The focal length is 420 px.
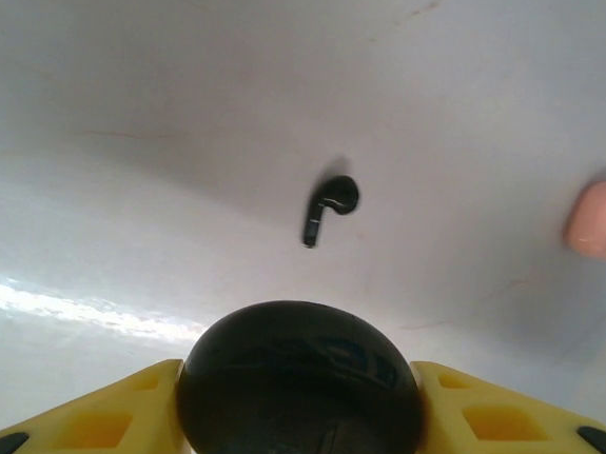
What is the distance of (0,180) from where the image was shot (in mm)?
119

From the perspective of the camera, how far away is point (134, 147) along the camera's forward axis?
0.132 meters

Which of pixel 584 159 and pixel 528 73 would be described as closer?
pixel 528 73

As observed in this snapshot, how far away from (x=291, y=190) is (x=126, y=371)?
0.094 m

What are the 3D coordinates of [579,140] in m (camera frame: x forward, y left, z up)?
(0.229, -0.151, 0.047)

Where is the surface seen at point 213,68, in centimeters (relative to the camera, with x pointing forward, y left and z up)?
(13.4, 2.9, 5.2)

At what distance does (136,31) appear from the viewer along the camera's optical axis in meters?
0.121

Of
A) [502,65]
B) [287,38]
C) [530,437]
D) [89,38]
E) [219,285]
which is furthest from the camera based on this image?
[502,65]

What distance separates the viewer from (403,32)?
0.160m

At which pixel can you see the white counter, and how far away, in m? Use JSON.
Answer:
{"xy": [167, 137], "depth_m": 0.135}

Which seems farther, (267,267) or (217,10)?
(267,267)

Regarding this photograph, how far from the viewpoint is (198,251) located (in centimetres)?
15.3

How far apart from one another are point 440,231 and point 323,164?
77 mm

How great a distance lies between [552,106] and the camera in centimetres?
21.0

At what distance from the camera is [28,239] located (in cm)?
12.7

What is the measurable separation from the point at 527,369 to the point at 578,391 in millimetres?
87

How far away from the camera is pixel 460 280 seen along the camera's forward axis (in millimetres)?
224

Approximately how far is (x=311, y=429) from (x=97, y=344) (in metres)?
0.109

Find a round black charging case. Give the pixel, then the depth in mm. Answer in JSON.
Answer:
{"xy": [298, 385], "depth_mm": 68}
